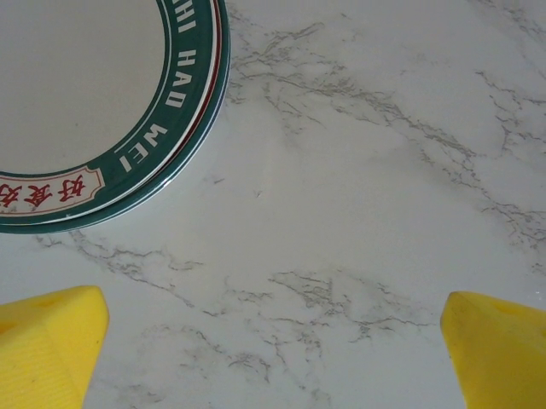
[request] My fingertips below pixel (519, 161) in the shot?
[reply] yes
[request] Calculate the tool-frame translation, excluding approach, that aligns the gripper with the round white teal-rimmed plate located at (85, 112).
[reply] left 10.1 centimeters / up 2.9 centimeters
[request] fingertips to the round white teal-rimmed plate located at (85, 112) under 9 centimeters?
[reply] no
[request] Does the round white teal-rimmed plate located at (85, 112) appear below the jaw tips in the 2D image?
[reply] no
